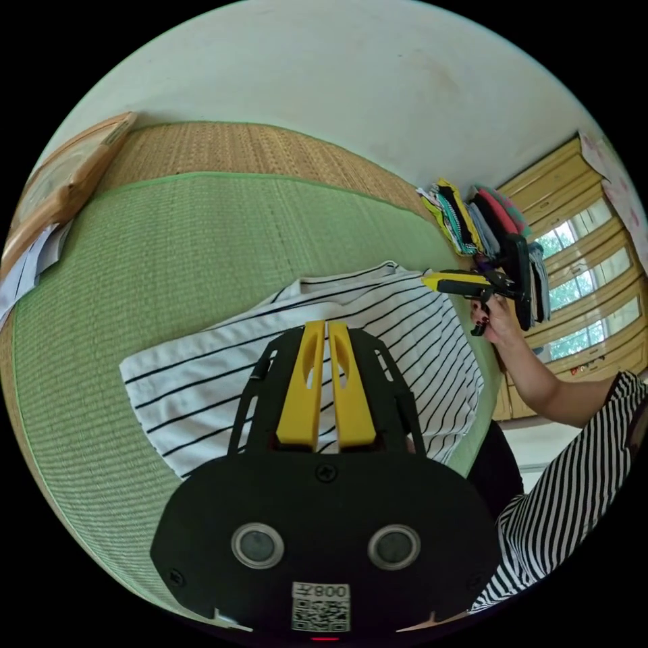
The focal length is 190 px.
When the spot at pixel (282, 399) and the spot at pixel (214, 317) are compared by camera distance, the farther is the spot at pixel (214, 317).
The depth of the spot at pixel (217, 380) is one hundred sixty-nine millimetres.
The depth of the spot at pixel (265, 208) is two hundred seventy-four millimetres.
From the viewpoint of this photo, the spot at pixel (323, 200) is three hundred fifty-six millimetres away.
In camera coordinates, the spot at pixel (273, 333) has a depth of two hundred fourteen millimetres.
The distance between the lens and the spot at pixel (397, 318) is three hundred thirty-one millimetres.
